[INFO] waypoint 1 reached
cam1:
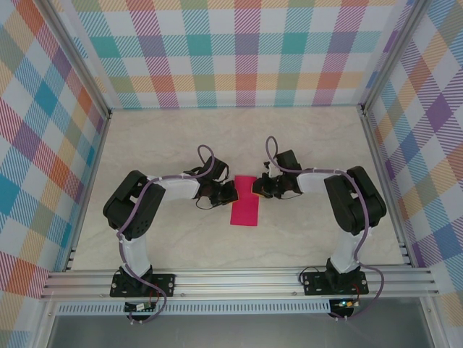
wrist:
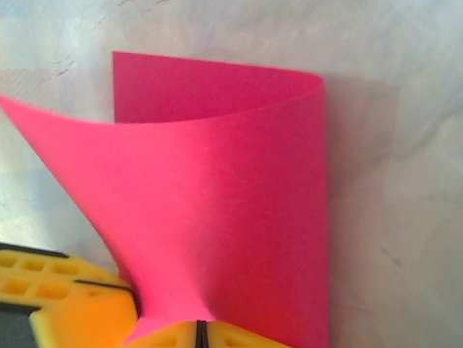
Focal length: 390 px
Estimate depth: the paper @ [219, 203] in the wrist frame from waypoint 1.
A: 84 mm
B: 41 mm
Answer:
A
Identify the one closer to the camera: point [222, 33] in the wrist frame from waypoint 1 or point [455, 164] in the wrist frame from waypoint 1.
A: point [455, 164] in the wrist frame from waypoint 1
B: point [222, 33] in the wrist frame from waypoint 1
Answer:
A
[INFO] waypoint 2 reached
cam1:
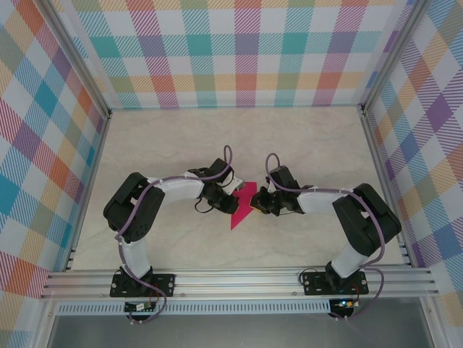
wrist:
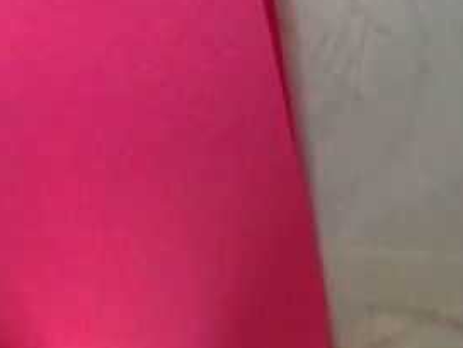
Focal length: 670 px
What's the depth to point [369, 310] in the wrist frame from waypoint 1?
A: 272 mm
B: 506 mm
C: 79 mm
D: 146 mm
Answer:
C
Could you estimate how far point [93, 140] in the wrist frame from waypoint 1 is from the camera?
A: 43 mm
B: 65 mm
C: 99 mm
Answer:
C
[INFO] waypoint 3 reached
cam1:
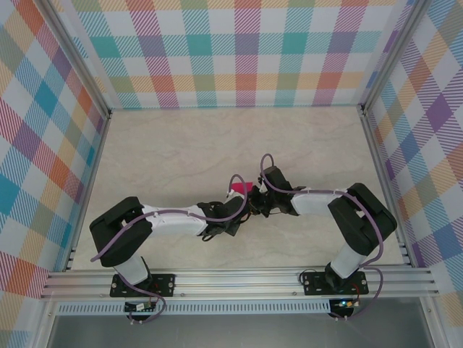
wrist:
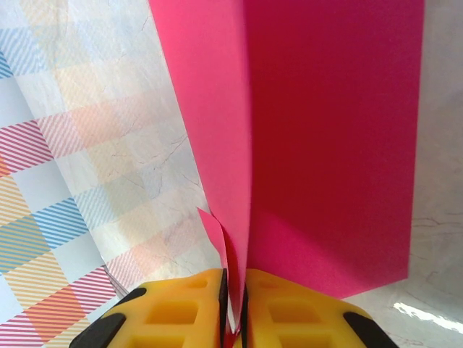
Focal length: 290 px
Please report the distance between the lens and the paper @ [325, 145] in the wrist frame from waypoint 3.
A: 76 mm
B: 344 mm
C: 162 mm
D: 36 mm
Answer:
A
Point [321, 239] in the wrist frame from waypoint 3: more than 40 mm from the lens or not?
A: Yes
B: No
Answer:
A
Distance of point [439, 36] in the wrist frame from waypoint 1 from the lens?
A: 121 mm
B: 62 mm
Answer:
B
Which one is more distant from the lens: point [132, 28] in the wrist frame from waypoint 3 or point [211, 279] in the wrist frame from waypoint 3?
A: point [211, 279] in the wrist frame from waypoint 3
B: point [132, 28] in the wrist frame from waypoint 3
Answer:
B
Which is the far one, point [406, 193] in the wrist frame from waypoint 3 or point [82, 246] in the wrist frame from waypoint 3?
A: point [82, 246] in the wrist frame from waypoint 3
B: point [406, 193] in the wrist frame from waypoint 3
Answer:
A
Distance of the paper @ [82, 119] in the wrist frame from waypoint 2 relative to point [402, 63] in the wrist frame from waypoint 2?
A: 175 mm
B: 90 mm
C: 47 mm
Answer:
C
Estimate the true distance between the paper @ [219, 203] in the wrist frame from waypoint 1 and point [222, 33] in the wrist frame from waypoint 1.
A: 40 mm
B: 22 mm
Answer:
A
